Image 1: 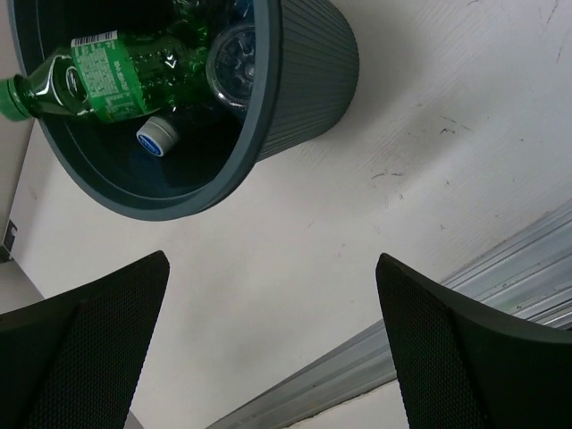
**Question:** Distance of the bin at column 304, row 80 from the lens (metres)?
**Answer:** 0.247 m

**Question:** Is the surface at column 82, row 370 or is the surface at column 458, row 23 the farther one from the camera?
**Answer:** the surface at column 458, row 23

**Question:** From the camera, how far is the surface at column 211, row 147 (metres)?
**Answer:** 0.359 m

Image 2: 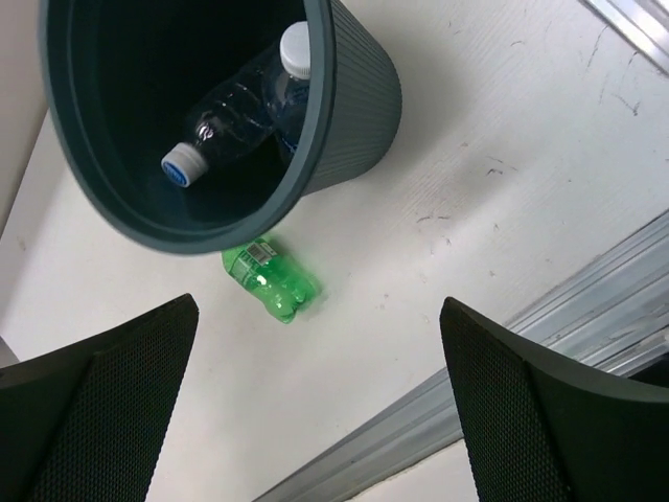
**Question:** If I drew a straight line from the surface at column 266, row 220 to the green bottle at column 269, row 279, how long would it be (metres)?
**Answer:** 0.266 m

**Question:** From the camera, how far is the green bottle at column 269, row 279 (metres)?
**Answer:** 0.498 m

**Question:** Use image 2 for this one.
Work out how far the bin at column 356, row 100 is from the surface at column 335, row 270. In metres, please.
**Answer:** 0.260 m

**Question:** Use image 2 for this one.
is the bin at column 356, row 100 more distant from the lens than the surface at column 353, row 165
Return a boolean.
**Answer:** false

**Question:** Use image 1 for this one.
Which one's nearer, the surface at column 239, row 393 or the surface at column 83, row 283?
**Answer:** the surface at column 239, row 393

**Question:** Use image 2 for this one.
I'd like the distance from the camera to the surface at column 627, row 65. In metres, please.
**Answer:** 0.343 m

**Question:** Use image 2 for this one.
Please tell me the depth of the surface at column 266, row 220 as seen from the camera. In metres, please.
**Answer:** 0.239 m

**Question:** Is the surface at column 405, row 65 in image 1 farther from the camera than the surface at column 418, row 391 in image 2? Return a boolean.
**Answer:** false

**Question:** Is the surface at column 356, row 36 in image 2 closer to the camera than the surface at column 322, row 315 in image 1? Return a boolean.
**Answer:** true

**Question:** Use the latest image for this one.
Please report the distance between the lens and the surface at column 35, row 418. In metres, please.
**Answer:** 0.070 m

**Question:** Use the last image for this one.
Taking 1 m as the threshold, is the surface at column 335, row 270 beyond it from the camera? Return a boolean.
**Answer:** false

